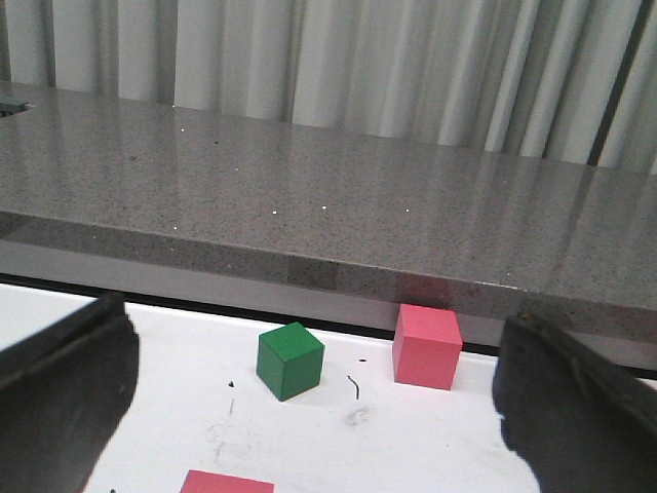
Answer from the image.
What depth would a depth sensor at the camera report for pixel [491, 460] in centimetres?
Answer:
Estimated at 46 centimetres.
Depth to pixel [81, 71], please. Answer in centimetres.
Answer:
118 centimetres or so.
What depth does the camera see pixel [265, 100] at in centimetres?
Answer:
Roughly 115 centimetres.
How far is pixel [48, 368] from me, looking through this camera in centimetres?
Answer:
Approximately 7 centimetres.
